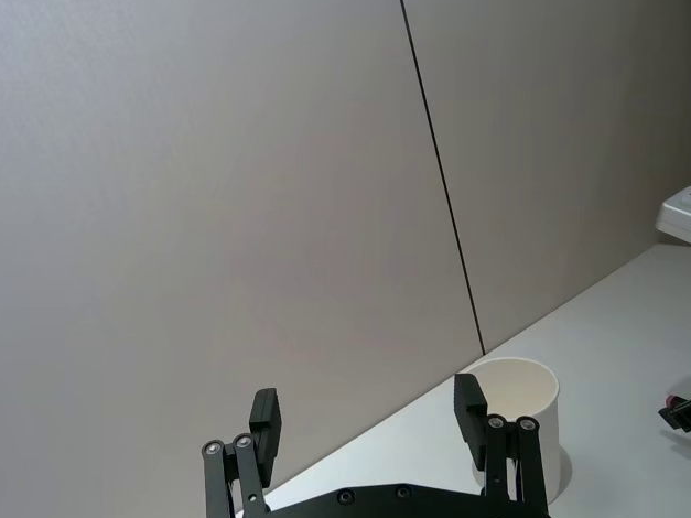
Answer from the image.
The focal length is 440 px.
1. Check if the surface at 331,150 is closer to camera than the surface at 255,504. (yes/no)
no
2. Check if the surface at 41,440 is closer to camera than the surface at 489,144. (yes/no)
yes
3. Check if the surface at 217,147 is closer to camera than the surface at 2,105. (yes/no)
no
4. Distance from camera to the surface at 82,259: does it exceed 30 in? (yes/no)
no
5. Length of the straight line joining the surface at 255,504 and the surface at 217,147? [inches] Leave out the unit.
13.9
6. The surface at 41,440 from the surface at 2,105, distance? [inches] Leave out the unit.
11.2
